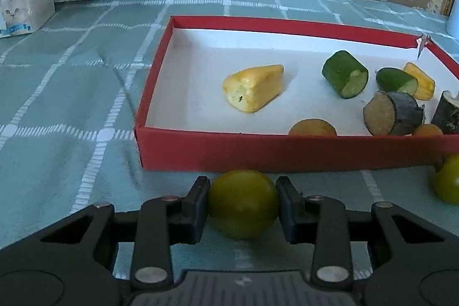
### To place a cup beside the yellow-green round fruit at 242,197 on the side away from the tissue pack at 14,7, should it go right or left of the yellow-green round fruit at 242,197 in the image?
right

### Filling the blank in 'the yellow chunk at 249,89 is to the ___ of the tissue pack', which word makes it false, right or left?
left

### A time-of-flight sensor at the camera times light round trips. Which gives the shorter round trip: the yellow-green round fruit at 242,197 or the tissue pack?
the yellow-green round fruit

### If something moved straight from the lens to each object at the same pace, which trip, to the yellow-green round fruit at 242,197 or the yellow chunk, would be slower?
the yellow chunk

